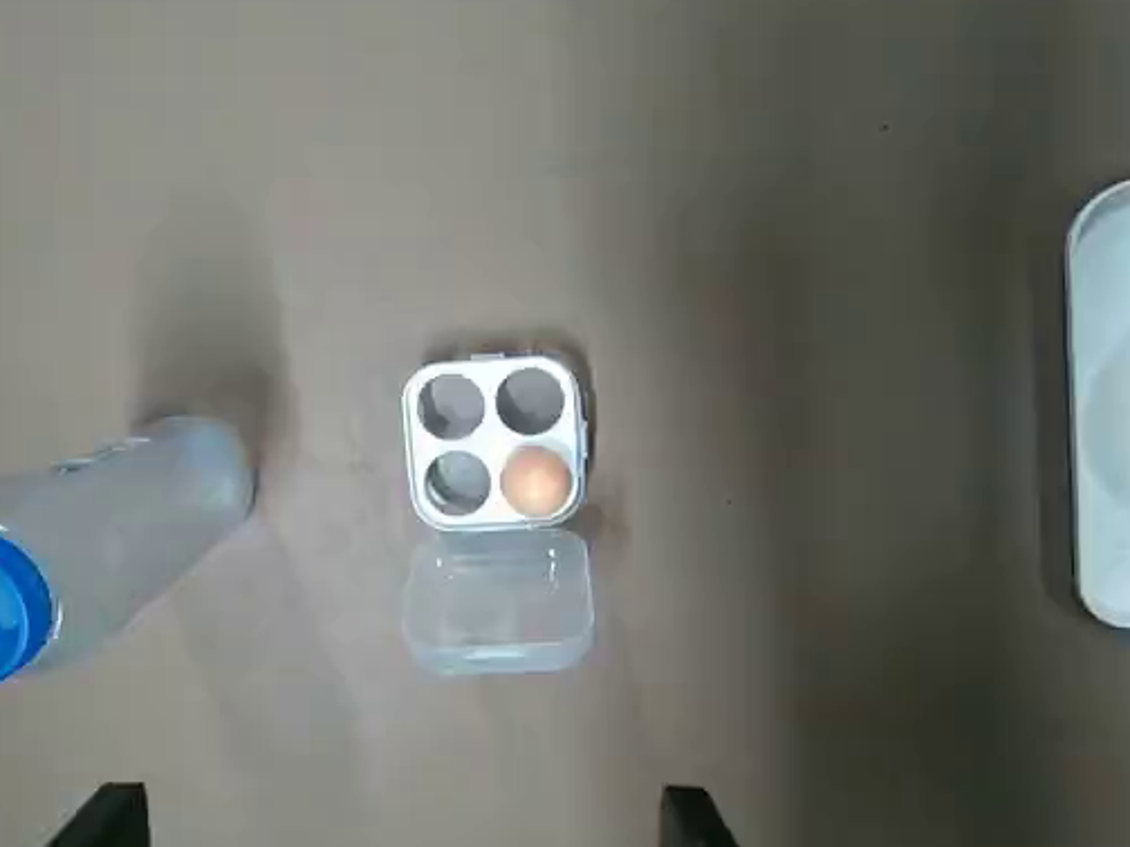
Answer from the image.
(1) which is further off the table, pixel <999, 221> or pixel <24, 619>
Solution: Pixel <24, 619> is higher.
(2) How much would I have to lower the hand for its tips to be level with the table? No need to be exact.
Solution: I'd estimate 41 cm.
